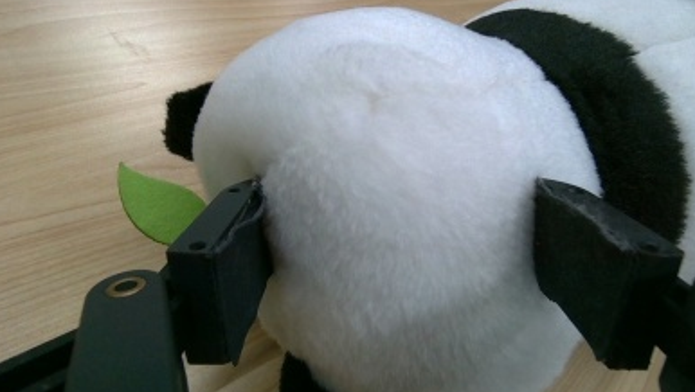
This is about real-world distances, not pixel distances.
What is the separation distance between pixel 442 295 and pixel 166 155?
159mm

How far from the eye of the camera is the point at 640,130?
0.344 ft

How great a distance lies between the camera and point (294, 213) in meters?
0.087

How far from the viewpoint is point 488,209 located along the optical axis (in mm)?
83

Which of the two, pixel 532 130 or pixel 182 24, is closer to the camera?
pixel 532 130

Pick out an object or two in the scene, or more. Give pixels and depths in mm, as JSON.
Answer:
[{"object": "green felt leaf", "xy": [153, 204], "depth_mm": 172}]

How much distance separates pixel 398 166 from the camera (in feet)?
0.310

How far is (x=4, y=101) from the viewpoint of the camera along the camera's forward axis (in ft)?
0.614

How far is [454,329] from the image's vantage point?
8.2cm

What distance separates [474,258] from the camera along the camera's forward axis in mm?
81

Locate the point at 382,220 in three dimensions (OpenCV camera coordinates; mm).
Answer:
(8, 5, 83)

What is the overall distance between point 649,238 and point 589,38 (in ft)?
0.247

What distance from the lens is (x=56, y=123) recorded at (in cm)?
18.7

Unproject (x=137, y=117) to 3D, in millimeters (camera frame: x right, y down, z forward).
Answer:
(-106, -40, 202)

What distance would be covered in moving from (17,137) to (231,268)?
16.8 centimetres

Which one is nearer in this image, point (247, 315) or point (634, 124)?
point (247, 315)

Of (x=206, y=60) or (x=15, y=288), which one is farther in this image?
(x=206, y=60)

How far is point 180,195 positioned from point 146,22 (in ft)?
0.469
